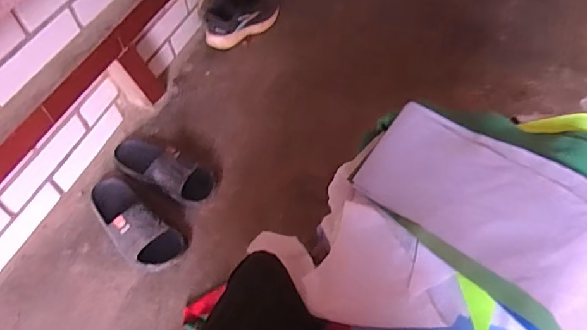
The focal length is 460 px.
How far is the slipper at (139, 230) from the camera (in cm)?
96.6
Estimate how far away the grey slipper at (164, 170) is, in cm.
103.8
